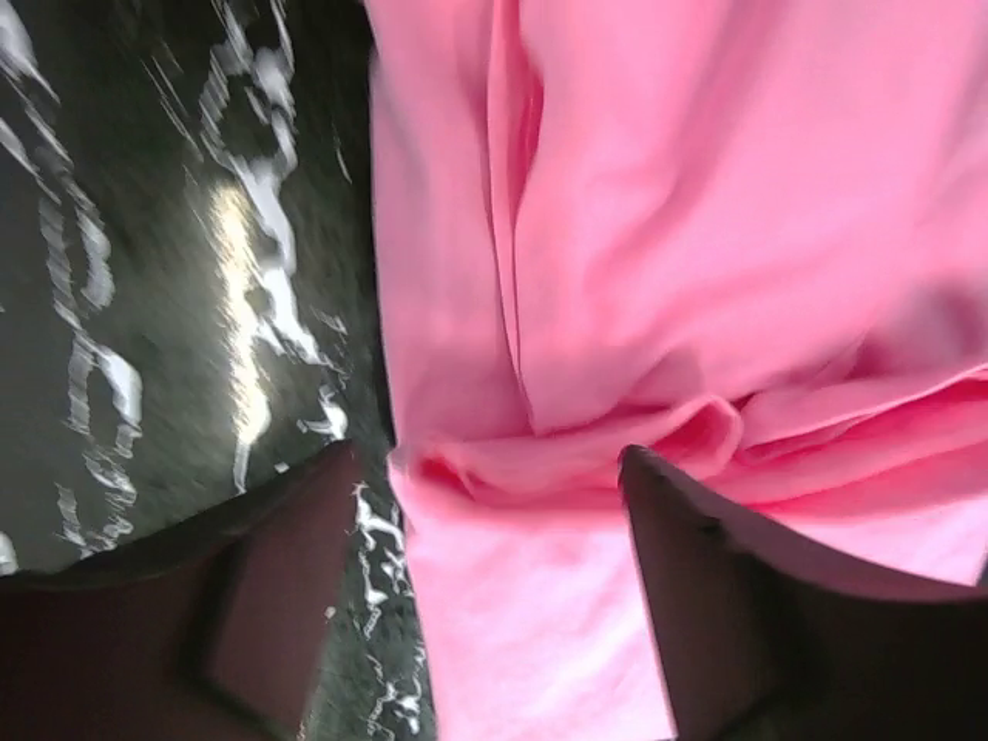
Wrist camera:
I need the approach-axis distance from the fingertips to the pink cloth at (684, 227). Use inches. The pink cloth at (684, 227) is 3.3 inches ahead.
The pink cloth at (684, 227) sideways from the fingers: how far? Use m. Best guess: 0.064 metres to the right.
